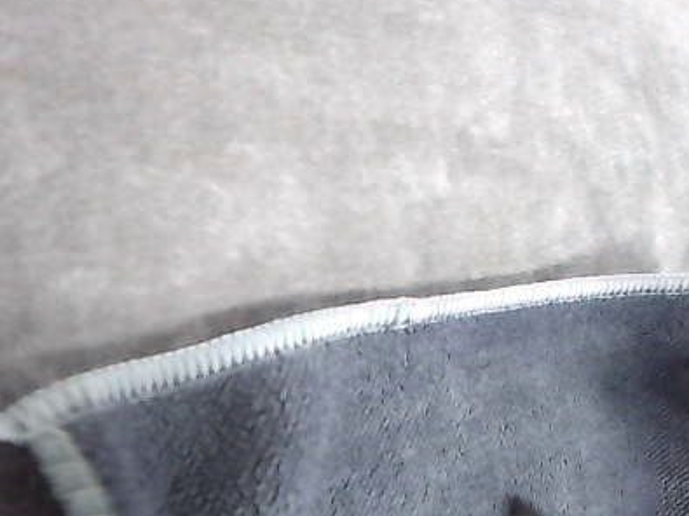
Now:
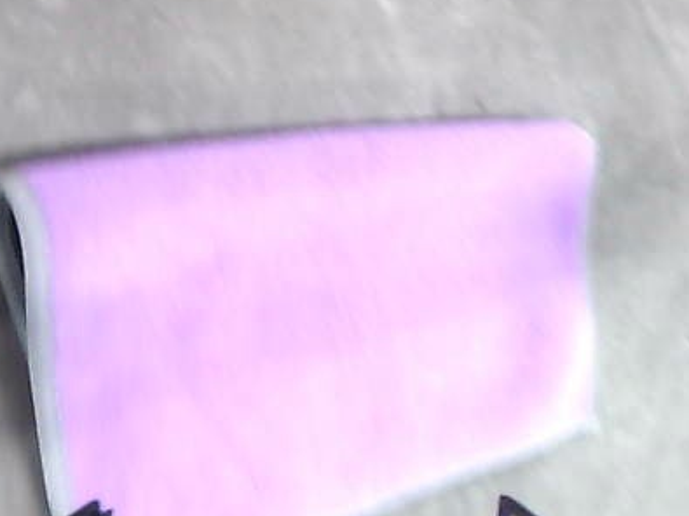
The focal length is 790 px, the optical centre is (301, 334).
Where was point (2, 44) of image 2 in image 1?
out of view
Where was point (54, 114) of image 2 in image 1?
out of view
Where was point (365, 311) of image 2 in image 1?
out of view
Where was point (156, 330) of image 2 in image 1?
out of view
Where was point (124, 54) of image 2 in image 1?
out of view
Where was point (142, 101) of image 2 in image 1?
out of view
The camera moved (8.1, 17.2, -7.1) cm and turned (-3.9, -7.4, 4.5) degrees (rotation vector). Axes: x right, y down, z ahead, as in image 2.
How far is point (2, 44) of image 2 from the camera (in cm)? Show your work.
Same point in image 1: out of view, so can't triangulate
Estimated depth ≈ 21.3 cm
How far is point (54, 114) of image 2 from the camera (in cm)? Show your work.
Same point in image 1: out of view, so can't triangulate
Estimated depth ≈ 21.9 cm
